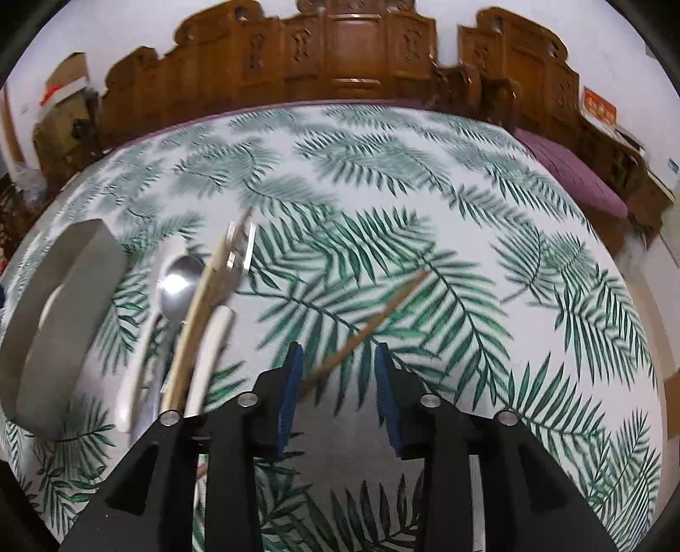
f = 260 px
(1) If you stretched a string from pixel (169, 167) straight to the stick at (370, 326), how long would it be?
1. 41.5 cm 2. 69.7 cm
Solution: 1.
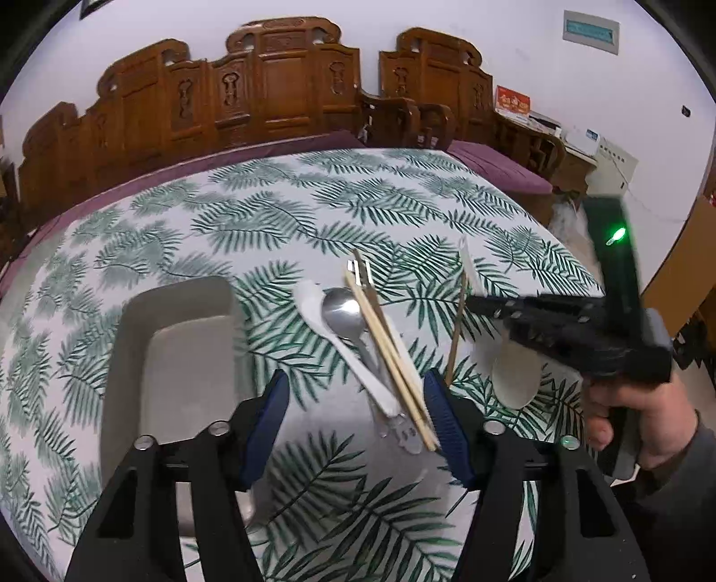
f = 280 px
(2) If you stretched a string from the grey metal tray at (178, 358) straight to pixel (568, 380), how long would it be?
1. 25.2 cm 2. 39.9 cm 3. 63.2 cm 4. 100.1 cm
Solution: 2.
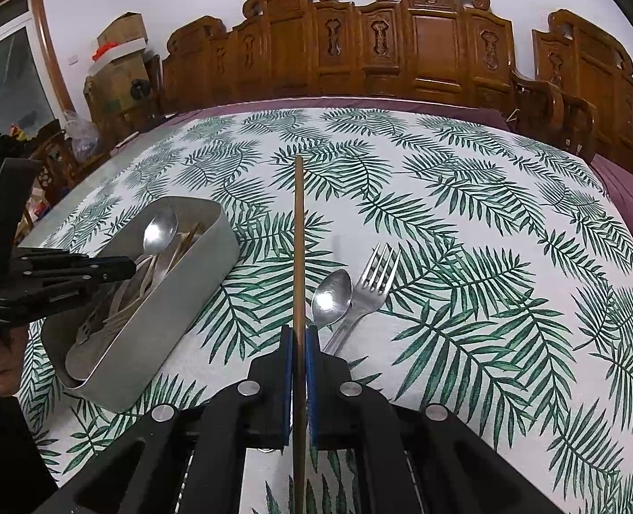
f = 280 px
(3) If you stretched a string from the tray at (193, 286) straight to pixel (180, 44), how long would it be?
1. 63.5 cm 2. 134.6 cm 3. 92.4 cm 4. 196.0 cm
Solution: 4.
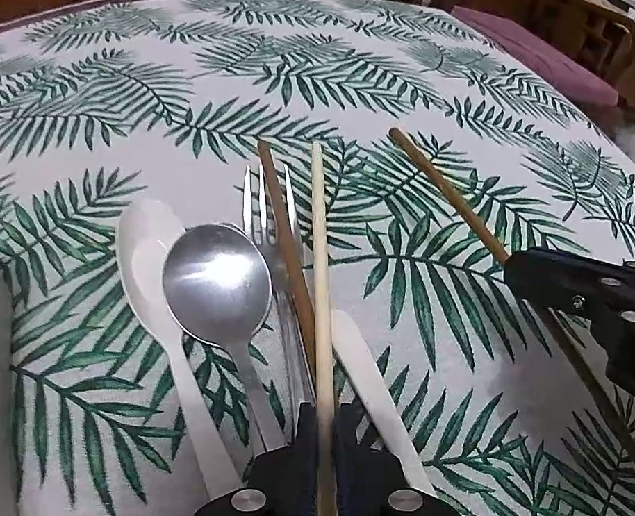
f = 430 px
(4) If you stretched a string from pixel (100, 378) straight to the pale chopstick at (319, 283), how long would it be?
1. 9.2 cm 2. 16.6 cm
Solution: 1.
